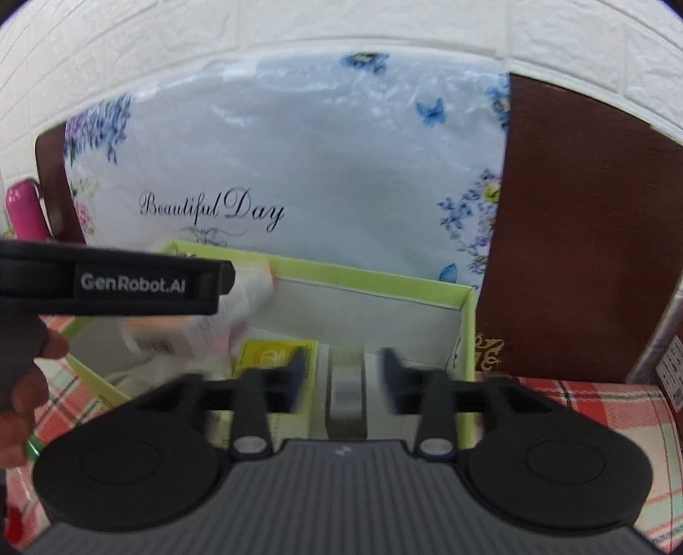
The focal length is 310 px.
Point x=572, y=456 — depth in meters?
Answer:
I'd estimate 0.043 m.
what is distance of point x=354, y=282 to the camera
(in meters)
Answer:
Depth: 0.239 m.
What's the distance to point x=369, y=219 from the camera position in meters?
Answer:
0.223 m.
I need to know which of point x=442, y=156 and point x=578, y=389 is farther from the camera.
Answer:
Point x=578, y=389 sits farther back.
How far is it from point x=442, y=156 over to point x=369, y=219 in meters?
Answer:
Roughly 0.068 m.
am i right that point x=511, y=187 is further from camera than point x=285, y=320
(Y/N)
Answer:
N
Q: distance between point x=354, y=282 and point x=578, y=389 in meters?
Answer:
Best guess: 0.235 m.
